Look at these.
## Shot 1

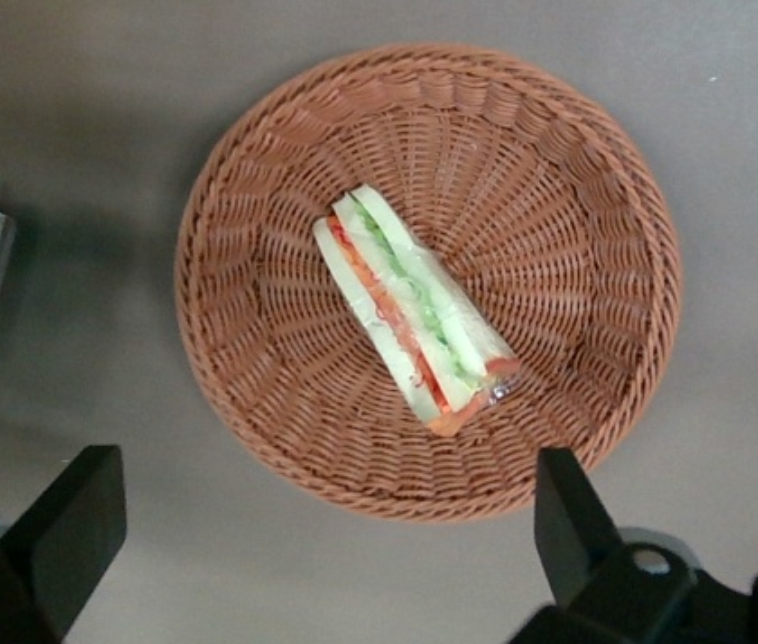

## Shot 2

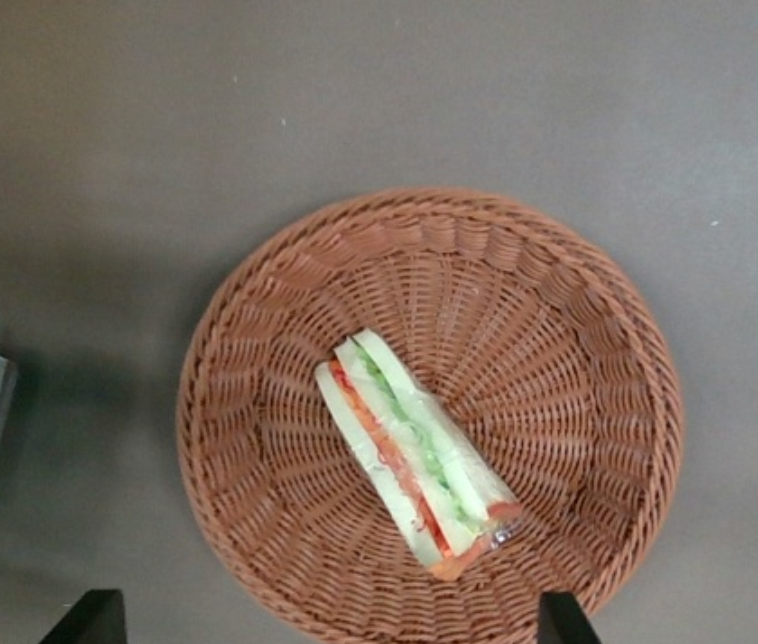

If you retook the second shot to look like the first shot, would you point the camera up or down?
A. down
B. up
A. down

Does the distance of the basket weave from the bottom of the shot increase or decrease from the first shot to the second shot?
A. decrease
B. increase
A. decrease

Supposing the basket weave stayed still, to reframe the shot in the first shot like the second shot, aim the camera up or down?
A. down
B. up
B. up

